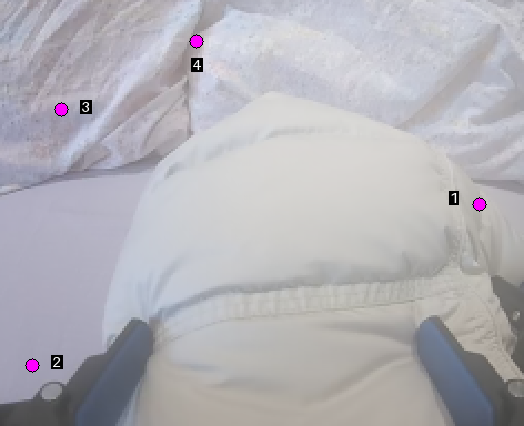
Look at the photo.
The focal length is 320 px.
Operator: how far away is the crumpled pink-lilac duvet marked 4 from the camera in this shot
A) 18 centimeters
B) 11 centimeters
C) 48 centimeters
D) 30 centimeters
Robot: D
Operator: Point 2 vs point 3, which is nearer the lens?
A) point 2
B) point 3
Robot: A
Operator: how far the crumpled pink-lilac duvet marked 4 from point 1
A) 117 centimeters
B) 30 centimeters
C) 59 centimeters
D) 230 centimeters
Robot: B
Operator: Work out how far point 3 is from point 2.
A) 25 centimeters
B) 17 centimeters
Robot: A
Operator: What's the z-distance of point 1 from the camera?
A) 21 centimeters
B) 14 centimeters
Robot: B
